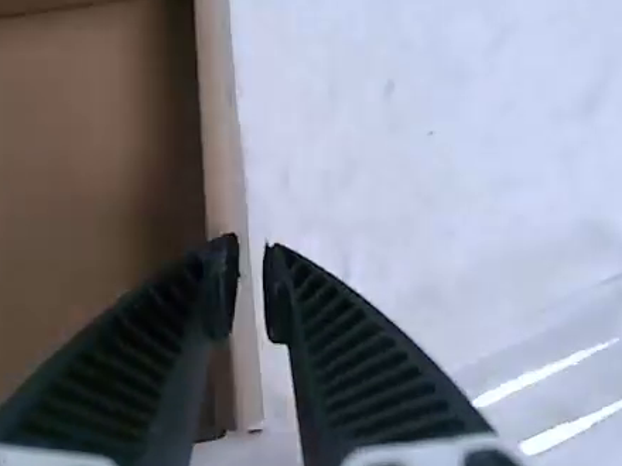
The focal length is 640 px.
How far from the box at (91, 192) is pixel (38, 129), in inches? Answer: 1.3
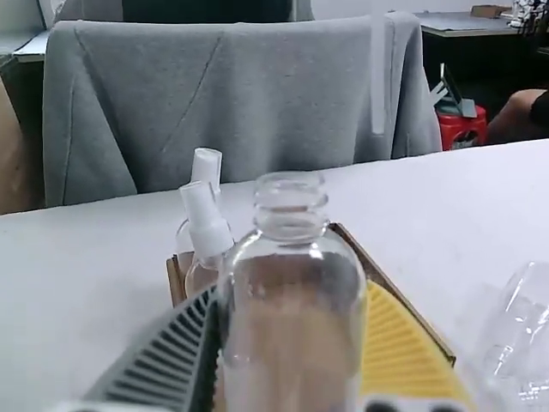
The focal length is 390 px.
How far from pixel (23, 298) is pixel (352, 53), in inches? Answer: 15.7
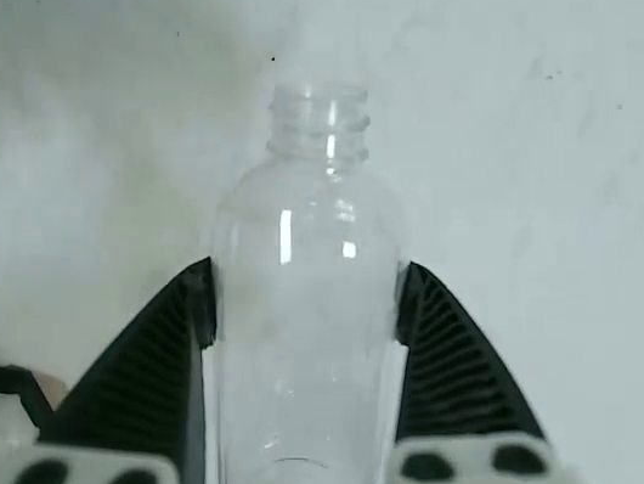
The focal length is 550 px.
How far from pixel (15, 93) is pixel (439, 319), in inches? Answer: 5.3
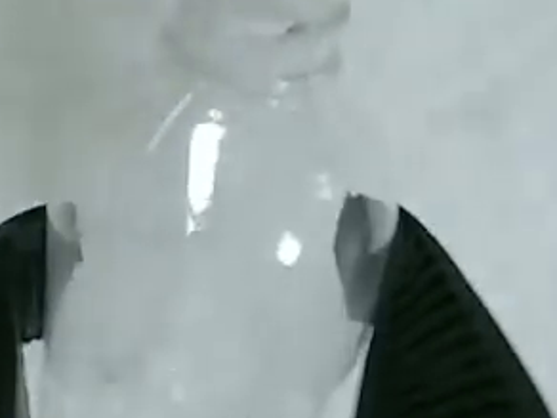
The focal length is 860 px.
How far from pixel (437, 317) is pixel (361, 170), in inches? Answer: 2.7
